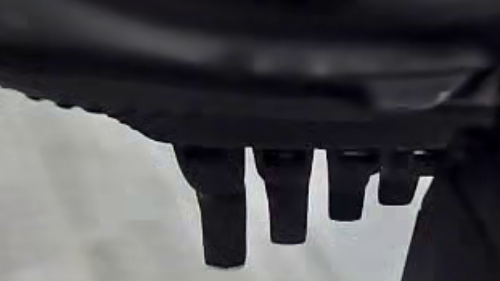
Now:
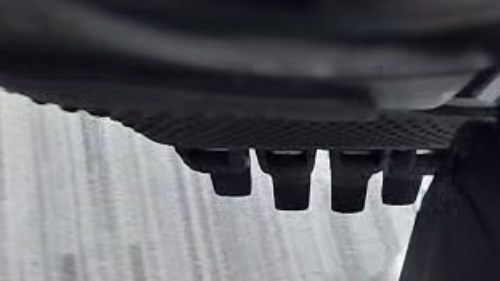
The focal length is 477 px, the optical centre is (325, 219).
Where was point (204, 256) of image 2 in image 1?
out of view
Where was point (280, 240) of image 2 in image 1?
hidden
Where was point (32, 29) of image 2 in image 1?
on the gripper
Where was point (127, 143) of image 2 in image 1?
[337, 231]
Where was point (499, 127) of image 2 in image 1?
on the gripper
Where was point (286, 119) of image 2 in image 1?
on the gripper
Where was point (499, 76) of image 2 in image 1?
on the gripper
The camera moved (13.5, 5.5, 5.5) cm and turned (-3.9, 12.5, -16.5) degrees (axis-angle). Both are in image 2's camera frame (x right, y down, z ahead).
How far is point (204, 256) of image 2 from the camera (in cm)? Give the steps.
Match in image 1: out of view, so can't triangulate
Estimated depth: about 64.0 cm
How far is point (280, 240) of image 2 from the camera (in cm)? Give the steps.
Match in image 1: hidden, so can't triangulate
Estimated depth: about 68.7 cm
